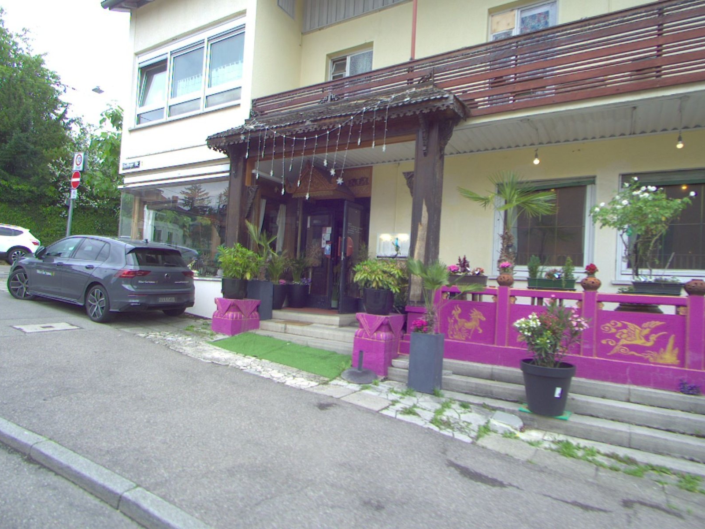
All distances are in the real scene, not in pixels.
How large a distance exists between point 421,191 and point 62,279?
6.68 m

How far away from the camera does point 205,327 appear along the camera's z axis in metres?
8.08

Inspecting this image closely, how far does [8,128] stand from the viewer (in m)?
18.7

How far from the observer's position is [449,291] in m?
5.72

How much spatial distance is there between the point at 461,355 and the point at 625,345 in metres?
1.94

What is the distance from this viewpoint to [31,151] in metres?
19.7

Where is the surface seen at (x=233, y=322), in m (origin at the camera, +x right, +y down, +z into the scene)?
(-2.08, 0.99, 7.57)

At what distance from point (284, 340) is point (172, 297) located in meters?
2.32

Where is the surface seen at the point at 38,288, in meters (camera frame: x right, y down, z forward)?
(-6.07, 0.45, 8.34)

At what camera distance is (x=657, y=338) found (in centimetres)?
497

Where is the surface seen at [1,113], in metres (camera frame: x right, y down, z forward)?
(-15.78, -6.51, 19.59)

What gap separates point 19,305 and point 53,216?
15.0 meters

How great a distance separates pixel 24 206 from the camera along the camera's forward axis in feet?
65.3

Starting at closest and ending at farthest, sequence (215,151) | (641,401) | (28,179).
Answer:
(641,401)
(215,151)
(28,179)

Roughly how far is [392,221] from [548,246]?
4543mm

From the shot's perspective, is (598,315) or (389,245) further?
(389,245)

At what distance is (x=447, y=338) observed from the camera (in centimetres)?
612

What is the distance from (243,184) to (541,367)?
6113 mm

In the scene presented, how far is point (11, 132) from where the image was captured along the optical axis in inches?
743

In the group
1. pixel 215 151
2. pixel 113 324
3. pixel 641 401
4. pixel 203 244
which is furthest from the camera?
pixel 203 244

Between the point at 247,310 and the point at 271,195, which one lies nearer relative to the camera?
the point at 247,310

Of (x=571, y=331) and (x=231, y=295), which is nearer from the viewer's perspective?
(x=571, y=331)

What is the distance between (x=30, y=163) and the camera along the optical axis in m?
19.8
